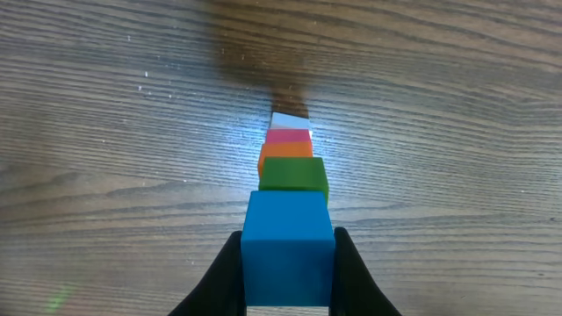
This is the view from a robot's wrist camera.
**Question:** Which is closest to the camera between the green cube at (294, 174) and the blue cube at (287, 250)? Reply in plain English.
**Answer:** That's the blue cube.

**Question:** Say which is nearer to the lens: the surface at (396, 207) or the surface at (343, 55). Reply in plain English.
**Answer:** The surface at (343, 55) is nearer.

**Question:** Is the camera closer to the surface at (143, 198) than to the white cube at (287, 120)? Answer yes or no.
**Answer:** no

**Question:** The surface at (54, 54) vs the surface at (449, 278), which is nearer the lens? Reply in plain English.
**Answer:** It's the surface at (54, 54).

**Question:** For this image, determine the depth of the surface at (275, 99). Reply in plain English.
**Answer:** Somewhere near 0.195 m.

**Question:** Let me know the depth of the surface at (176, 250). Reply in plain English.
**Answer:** 0.249 m from the camera.

